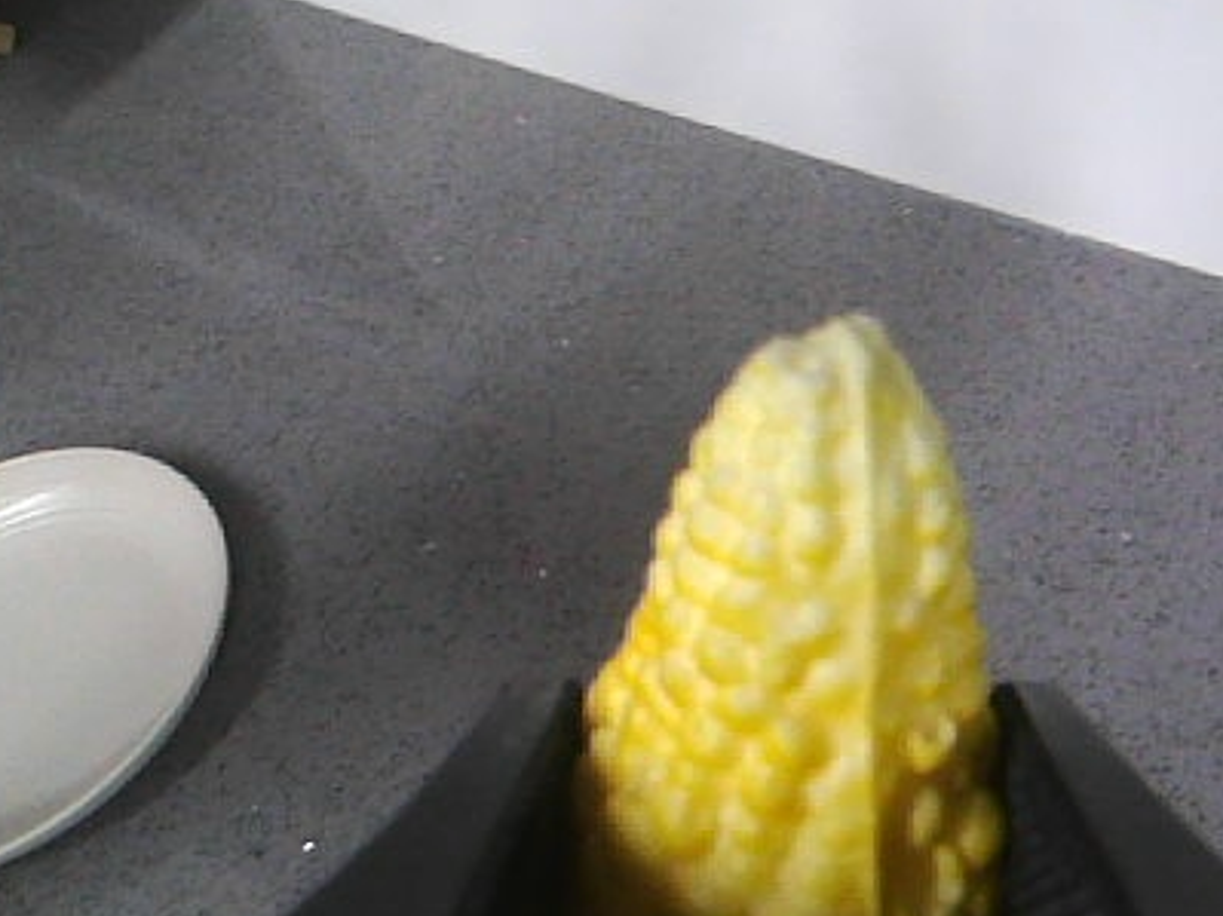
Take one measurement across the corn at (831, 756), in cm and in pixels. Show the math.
Actual size ≈ 2.9 cm
Edges: (583, 756), (991, 756)
Size in the image = 991 - 583 = 408 px
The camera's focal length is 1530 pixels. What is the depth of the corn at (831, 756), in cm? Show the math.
Depth = focal length × actual size / size in the image = 1530 × 2.9 / 408 = 10.9 cm
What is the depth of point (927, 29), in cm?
64.7
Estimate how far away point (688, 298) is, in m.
0.703
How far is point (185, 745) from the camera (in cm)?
59.5
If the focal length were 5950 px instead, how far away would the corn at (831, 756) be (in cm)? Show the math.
Depth = focal length × actual size / size in the image = 5950 × 2.9 / 408 = 42.3 cm
